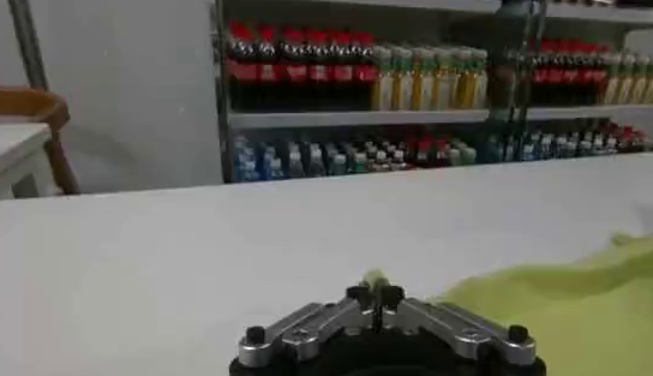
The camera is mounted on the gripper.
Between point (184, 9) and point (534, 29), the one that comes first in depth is point (534, 29).
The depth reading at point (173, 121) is 1.68 m.
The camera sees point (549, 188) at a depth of 0.51 m.
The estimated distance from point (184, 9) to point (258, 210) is 1.39 m.
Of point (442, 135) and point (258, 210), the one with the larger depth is point (442, 135).
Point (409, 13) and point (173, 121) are 1.06 m apart.
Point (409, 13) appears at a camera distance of 1.56 m.
